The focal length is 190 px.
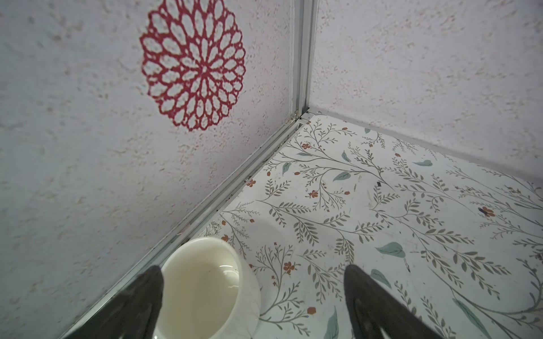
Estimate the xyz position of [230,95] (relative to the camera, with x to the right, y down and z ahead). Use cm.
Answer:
(-5.3, -11.9, 33.5)

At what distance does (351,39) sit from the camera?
14.39 inches

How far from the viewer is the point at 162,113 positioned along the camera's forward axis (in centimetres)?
25.5

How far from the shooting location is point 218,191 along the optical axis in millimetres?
387

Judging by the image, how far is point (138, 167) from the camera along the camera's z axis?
0.840ft

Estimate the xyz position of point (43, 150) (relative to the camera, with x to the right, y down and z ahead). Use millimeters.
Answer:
(-208, -15, 181)

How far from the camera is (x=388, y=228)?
26.7cm

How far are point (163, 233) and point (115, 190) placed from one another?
0.120 m

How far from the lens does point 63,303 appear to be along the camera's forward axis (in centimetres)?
24.6

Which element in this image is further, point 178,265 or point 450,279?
point 450,279

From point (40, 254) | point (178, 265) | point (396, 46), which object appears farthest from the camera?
point (396, 46)

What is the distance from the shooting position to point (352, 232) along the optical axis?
0.884 ft

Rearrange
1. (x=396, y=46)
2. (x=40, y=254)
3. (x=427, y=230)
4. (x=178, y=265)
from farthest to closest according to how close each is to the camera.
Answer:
(x=396, y=46) → (x=427, y=230) → (x=40, y=254) → (x=178, y=265)

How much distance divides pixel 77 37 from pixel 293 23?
353 mm

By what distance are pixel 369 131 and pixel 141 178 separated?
427mm

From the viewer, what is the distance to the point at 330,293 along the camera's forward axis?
8.95 inches

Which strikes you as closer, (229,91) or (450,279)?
(450,279)

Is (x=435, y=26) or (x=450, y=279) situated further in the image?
(x=435, y=26)

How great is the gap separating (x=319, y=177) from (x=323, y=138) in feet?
0.341

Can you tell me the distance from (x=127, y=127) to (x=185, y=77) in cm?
9.6

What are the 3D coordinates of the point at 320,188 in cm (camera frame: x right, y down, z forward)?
(10.2, 3.3, 32.7)

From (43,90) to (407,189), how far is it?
45.9 centimetres

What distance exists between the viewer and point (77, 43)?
6.75 inches
